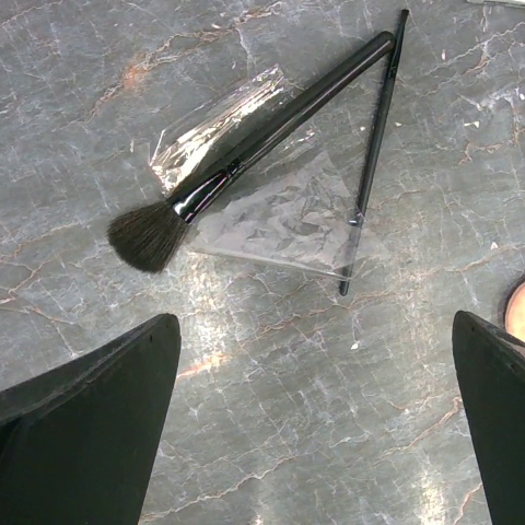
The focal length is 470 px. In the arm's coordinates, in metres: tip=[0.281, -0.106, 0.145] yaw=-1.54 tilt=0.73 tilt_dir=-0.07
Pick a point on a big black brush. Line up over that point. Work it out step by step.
Big black brush: pixel (147, 232)
Where the gripper would land: (295, 260)
Error right in the picture: about -0.080 m
Error up in the picture: about 0.019 m
Picture right, in the arm's axes = (cos(yaw), sin(yaw)) = (cos(-1.54), sin(-1.54)) = (0.031, -1.000)
Picture up, in the arm's axes = (-sin(yaw), cos(yaw)) = (1.000, 0.031)
Move = error right * picture right + error up * picture up = -0.080 * (0.031, -1.000) + 0.019 * (1.000, 0.031) = (0.017, 0.081) m
Target = tip + move = (0.281, -0.106) + (0.017, 0.081) = (0.298, -0.025) m
Length of the move = sqrt(0.017^2 + 0.081^2) = 0.083 m
Already lined up (within 0.02 m)? 0.083 >= 0.02, so no
